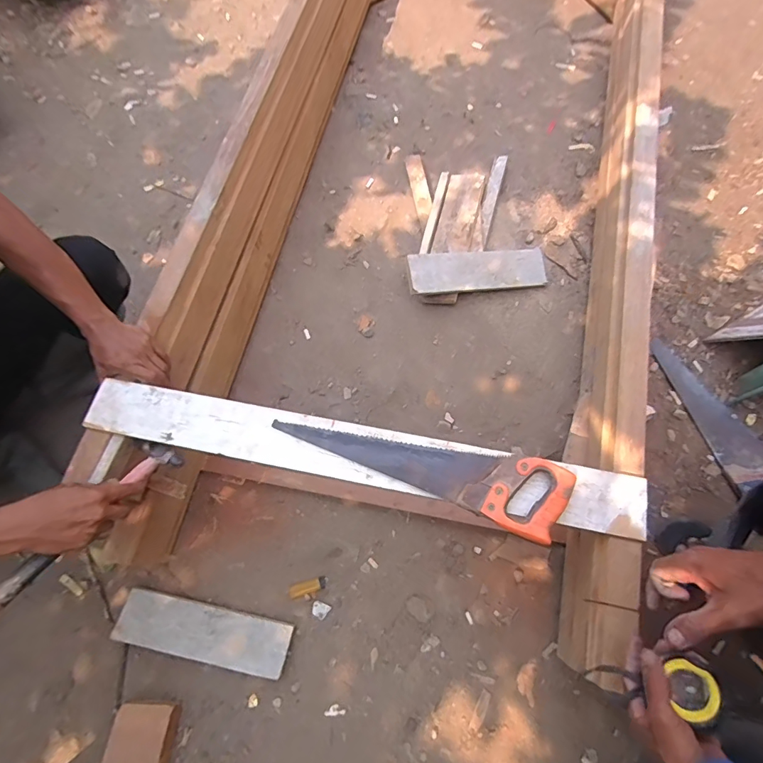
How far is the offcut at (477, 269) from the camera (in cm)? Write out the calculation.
Edges: (408, 275), (544, 268)
Actual span ≈ 33.8 cm
Apparent span = √((544 − 408)² + (275 − 268)²) = 136 px
Focal length ≈ 450 px
Depth = focal length × actual span / apparent span = 450 × 33.8 / 136 = 111.8 cm
